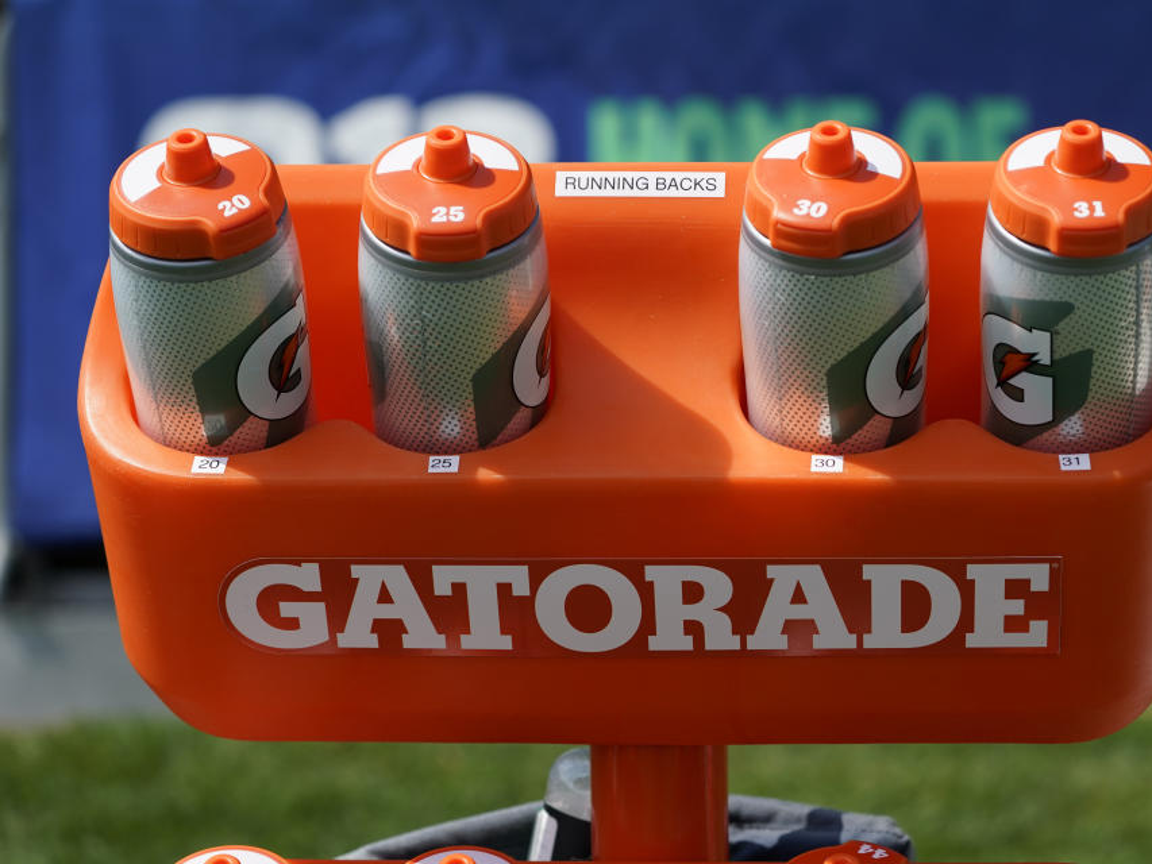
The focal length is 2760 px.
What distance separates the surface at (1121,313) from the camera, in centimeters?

The camera is 114.2 centimeters from the surface at (1121,313).

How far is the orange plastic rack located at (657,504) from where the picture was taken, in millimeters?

Around 1167 millimeters.

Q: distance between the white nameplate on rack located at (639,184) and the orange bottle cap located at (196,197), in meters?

It's about 0.208 meters.

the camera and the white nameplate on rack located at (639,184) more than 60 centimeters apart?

Yes

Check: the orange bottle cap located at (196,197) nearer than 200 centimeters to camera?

Yes

